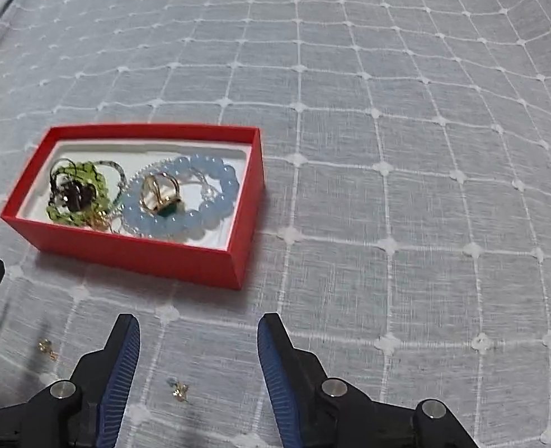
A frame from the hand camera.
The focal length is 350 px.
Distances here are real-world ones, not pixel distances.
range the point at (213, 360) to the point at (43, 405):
0.15 m
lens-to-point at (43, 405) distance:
0.06 m
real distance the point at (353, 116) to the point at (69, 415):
0.32 m
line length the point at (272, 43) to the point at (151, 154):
0.26 m
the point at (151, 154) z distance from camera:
0.24 m
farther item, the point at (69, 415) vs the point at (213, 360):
the point at (213, 360)
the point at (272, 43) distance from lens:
0.40 m
